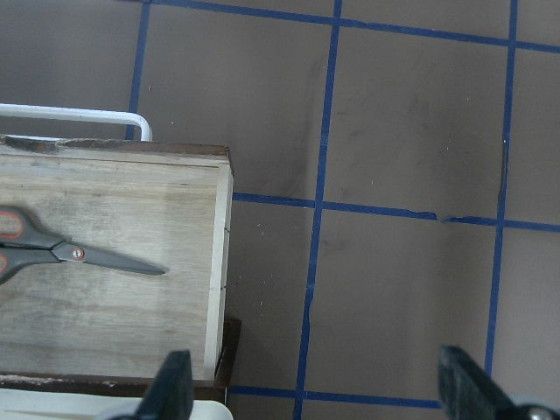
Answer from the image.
Q: Give the along-axis distance from the fingertip plane to the scissors near 26,245.
A: 20.7 centimetres
Q: Up or down, and how much, to bring the fingers in line with the scissors near 26,245 in the wrist camera picture?
A: Up: 0.5 centimetres
Q: left or right of the jaws: the scissors near 26,245
A: Left
